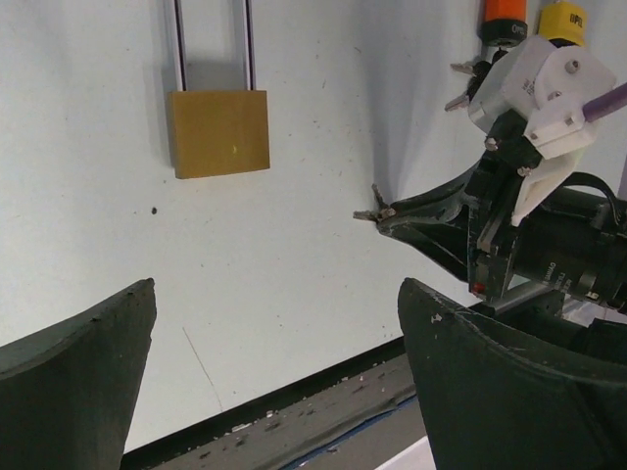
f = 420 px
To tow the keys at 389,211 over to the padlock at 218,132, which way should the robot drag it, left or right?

Left.

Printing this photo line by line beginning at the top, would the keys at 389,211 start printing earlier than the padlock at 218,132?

No.

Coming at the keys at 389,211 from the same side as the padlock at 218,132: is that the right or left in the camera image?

Left.

